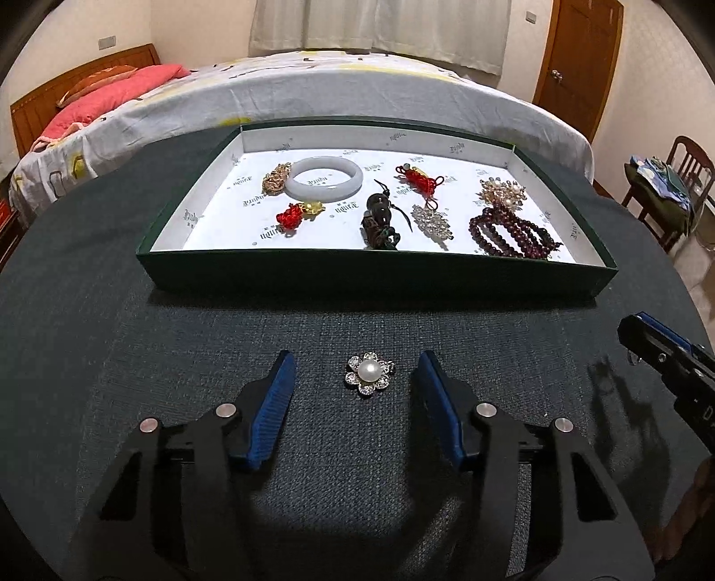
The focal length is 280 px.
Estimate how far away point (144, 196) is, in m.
0.219
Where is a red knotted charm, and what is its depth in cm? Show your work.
Pixel: (291, 218)
Endpoints: (280, 226), (302, 208)
Apparent size = √((302 − 280)² + (226 − 208)²) = 28 px
Physical size ≈ 1.9 cm
Distance from the camera = focal length × physical size ÷ apparent size = 280 × 1.9 ÷ 28 = 19.0 cm
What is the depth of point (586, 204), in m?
0.277
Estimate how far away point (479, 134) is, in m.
0.442
